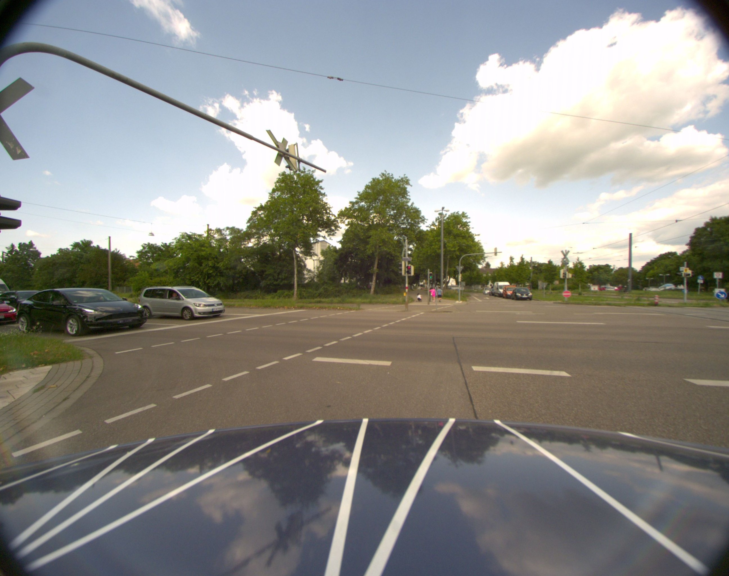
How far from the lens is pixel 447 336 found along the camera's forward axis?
8.24m

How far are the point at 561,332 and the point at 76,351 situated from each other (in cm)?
1457

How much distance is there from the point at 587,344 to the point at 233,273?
3419 cm

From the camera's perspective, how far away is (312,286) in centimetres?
3632

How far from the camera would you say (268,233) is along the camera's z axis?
112 ft

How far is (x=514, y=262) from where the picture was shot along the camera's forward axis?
4922 centimetres

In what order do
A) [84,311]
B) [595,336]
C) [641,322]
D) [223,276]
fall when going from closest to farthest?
[595,336] → [84,311] → [641,322] → [223,276]

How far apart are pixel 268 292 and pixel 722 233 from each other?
62361 mm

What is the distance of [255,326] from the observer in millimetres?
11028

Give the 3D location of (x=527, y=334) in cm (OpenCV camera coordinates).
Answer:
(527, 143, 836)

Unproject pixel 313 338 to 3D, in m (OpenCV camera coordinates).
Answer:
(-1.70, 1.54, 8.22)

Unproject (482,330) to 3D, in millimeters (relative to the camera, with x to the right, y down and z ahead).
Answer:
(4240, 1445, 9292)

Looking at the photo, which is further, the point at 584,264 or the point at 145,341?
the point at 584,264

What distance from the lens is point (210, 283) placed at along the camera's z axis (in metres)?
31.4

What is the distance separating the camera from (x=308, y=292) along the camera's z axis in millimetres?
32260

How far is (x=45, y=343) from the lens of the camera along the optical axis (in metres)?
6.99

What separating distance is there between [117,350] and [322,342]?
5.53m

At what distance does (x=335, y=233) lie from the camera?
98.7 ft

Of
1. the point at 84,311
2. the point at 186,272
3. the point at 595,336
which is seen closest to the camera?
the point at 595,336

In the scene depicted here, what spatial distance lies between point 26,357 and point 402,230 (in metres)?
26.7

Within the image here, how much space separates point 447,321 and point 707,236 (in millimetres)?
53213

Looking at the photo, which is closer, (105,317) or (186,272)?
(105,317)

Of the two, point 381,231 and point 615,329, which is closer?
point 615,329
